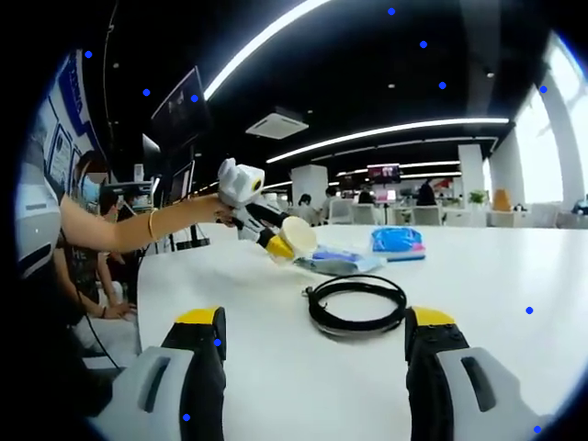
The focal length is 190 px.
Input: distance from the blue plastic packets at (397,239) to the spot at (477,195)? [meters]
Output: 4.00
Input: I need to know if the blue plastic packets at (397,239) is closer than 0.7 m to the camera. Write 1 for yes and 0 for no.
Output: 1
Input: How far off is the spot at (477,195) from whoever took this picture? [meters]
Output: 2.84
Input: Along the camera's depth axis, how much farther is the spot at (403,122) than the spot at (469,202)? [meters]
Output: 0.65
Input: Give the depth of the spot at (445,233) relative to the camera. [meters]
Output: 0.70
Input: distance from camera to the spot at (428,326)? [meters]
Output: 0.07
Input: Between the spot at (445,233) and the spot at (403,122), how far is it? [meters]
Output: 4.09
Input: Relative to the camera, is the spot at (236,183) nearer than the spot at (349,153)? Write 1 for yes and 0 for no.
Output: 1
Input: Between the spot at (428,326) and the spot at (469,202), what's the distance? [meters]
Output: 4.38
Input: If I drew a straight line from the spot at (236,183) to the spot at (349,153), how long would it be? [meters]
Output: 5.58
